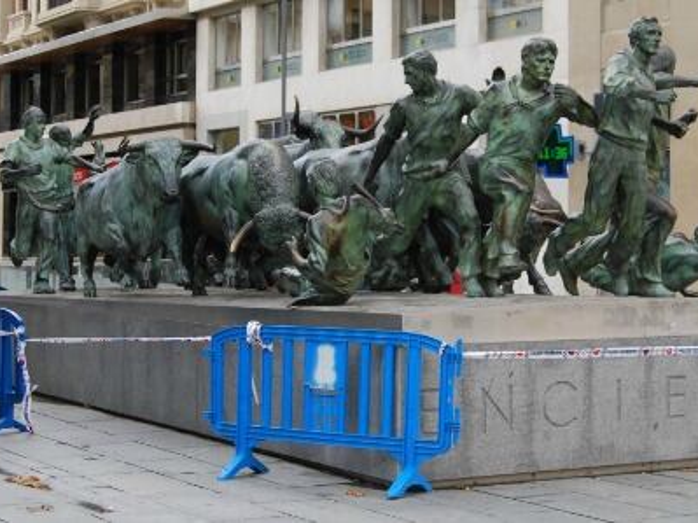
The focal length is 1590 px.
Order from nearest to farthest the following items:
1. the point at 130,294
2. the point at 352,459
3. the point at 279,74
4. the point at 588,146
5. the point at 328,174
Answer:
the point at 352,459 → the point at 328,174 → the point at 130,294 → the point at 588,146 → the point at 279,74

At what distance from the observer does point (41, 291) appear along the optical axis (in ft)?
58.5

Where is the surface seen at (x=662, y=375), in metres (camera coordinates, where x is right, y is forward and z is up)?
(2.18, 11.05, -0.79)

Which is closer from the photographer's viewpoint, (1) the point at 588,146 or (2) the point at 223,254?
(2) the point at 223,254

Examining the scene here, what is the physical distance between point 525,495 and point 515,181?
303 cm

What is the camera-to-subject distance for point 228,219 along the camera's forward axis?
1529 centimetres

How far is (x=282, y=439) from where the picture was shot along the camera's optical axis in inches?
408

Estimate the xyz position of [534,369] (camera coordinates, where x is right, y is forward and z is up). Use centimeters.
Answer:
(121, 1037, -71)

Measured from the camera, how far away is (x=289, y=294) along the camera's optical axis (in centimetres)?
1438

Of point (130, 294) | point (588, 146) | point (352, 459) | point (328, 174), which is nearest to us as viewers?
point (352, 459)

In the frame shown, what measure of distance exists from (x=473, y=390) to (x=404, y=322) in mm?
625

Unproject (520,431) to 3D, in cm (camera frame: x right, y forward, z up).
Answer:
(111, 1032, -110)

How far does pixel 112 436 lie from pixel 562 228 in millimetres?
4159

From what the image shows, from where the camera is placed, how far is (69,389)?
15.8 m

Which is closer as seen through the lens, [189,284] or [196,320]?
[196,320]

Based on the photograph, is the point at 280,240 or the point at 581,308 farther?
the point at 280,240

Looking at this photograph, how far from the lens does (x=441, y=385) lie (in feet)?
31.5

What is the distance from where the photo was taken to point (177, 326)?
1308 centimetres

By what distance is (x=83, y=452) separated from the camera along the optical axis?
39.4 ft

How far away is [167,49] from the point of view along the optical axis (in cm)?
4865

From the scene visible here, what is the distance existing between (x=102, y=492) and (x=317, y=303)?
2.30 m

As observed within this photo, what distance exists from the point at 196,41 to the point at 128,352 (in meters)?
33.3

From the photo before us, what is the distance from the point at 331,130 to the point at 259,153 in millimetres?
2302
